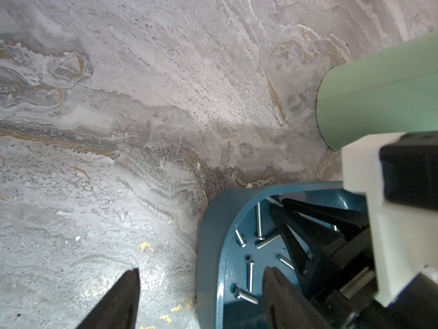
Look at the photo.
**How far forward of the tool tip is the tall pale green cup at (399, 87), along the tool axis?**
Approx. 11.4 centimeters.

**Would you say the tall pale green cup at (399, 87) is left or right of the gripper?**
Confirmed: right.

